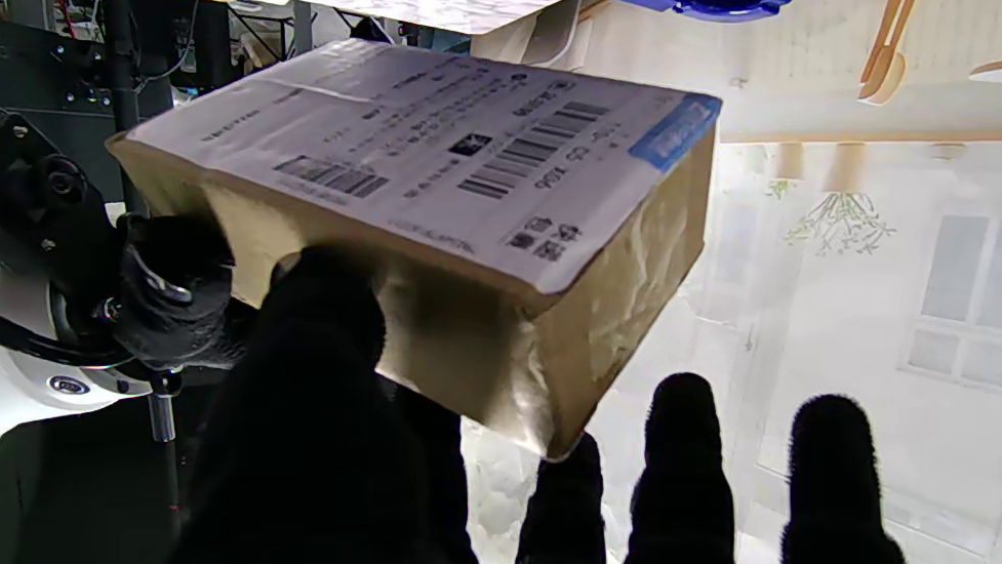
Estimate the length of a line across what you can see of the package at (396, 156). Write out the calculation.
Physical size ≈ 13.0 cm
Opposite edges: (244, 78), (669, 298)
Size in the image = √((669 − 244)² + (298 − 78)²) = 479 px
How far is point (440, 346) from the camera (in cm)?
11.0
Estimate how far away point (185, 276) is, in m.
0.140
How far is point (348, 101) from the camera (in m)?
0.140
